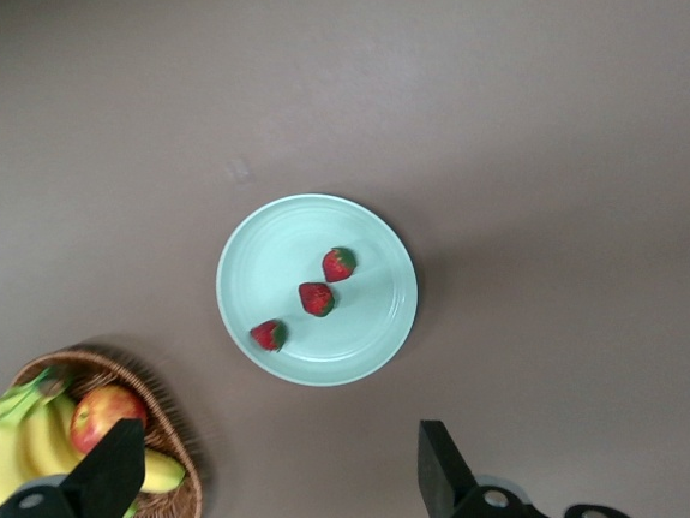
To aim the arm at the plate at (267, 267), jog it 3.7 centimeters to the left and 2.1 centimeters up.
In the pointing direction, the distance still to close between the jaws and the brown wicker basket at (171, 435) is 33.5 centimeters.
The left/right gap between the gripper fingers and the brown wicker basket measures 14.7 centimeters to the left.
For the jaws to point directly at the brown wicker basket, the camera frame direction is down.
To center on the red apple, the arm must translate left.
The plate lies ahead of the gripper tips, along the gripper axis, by 31.9 centimeters.
